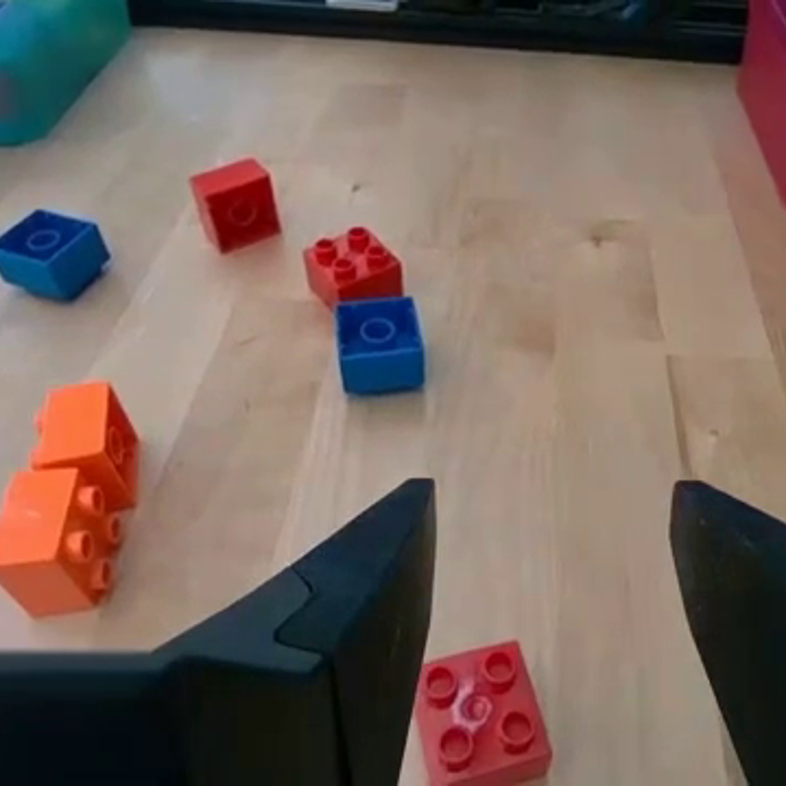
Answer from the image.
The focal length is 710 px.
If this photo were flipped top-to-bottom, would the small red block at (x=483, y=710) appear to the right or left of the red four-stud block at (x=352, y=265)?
right
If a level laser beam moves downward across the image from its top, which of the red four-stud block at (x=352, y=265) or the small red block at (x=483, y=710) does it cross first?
the red four-stud block
